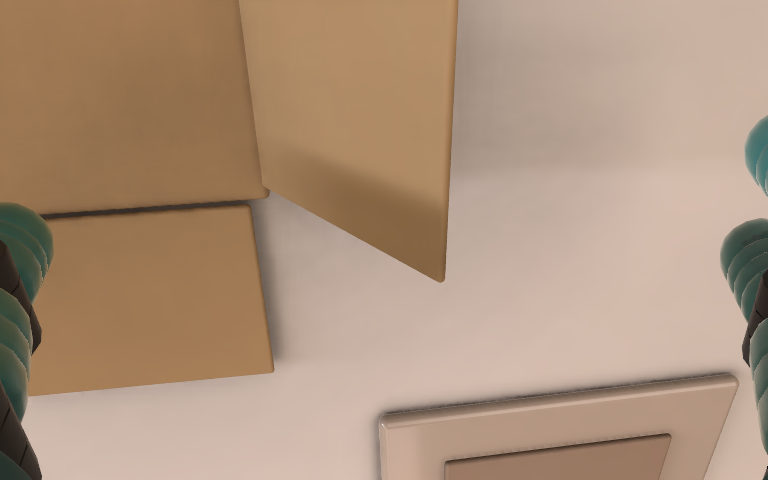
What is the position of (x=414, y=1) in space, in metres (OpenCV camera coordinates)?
(0.005, -0.039, 0.107)

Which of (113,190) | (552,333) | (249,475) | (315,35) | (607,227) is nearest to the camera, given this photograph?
(315,35)

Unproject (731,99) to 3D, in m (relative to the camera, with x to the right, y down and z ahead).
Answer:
(0.093, -0.038, 0.176)

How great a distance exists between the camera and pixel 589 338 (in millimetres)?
218

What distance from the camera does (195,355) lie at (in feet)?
0.637

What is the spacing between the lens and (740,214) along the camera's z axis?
19.7cm

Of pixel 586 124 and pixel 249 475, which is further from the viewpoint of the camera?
pixel 249 475

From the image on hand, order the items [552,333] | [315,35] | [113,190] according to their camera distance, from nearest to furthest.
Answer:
[315,35]
[113,190]
[552,333]

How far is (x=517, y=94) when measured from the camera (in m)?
0.167

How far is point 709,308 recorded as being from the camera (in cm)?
21.8

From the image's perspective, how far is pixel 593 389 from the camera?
0.233 m

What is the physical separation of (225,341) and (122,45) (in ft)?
0.288

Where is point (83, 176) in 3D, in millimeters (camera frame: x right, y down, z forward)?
(-74, -16, 162)

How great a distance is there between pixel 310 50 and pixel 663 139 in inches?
4.10

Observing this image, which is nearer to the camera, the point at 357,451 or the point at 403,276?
the point at 403,276

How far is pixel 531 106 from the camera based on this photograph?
0.170 m

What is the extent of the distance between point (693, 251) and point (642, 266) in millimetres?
16

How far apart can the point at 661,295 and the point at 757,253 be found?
3.73 inches

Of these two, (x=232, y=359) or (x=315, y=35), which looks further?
(x=232, y=359)

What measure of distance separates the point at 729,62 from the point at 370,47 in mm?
106

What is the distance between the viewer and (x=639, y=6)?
15.9 centimetres

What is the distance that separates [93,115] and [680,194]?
160 mm

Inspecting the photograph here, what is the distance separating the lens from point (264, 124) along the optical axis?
15.4 centimetres
